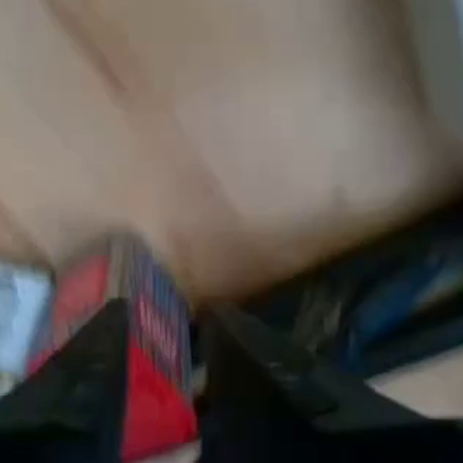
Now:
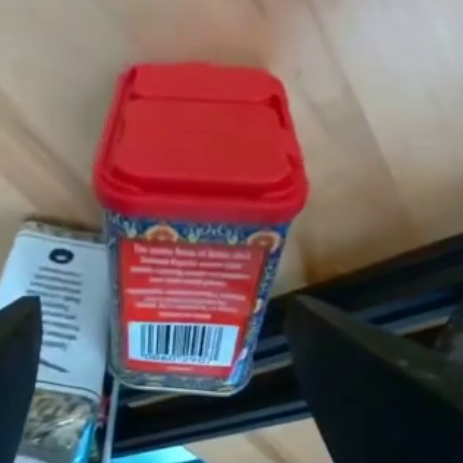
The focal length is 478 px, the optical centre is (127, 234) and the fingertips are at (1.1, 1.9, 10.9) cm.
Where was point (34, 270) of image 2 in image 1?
out of view
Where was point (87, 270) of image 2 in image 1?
[20, 294]
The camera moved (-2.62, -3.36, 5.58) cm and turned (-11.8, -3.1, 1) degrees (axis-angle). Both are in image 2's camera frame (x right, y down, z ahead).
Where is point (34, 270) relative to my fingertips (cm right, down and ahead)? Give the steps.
Same point in image 1: out of view, so can't triangulate
Estimated depth: about 18.7 cm
Right of the camera = (x - centre x) * depth / focal length = (34 - 127) * 18.7 / 478 = -3.6 cm
Down from the camera = (y - centre y) * depth / focal length = (270 - 234) * 18.7 / 478 = 1.4 cm
From the fingertips = (right, down, depth) - fingertips = (-3.6, 1.4, 18.7) - (1.1, 1.9, 10.9) = (-4.7, -0.5, 7.8) cm
Between the fingers? no
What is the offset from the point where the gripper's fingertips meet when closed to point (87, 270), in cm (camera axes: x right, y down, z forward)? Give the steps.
Same point in image 1: (20, 294)
Lens distortion: small
Without the rotation = (20, 294) rotated by (11.8, 3.1, -1) degrees = (48, 197)
Shift in y = 197 - 270 = -73 px
Pixels from centre = 197 - 234 = -37 px
Depth = (focal length * move down - pixels from centre * move ahead) / shift = (478 * (-3.36) - (-37) * 5.58) / (-73) = (-1606.08 - (-206.46)) / (-73) = -1399.62 / (-73) = 19.2 cm
Right of the camera = (x - centre x) * depth / focal length = (87 - 127) * 19.2 / 478 = -1.6 cm
Down from the camera = (y - centre y) * depth / focal length = (270 - 234) * 19.2 / 478 = 1.4 cm
From the fingertips = (right, down, depth) - fingertips = (-1.6, 1.4, 19.2) - (1.1, 1.9, 10.9) = (-2.7, -0.5, 8.3) cm
Between the fingers? no
